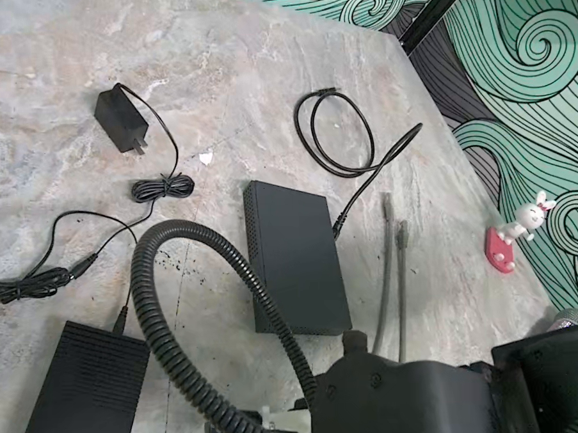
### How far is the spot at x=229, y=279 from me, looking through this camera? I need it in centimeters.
about 43.7 cm

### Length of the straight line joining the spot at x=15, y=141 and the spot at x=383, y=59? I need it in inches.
about 26.6 in

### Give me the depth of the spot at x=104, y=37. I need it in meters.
about 0.516 m

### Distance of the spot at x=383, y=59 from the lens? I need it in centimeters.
about 85.8 cm

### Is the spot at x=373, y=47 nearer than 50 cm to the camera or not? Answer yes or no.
no

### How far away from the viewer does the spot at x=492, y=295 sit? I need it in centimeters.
about 65.4 cm

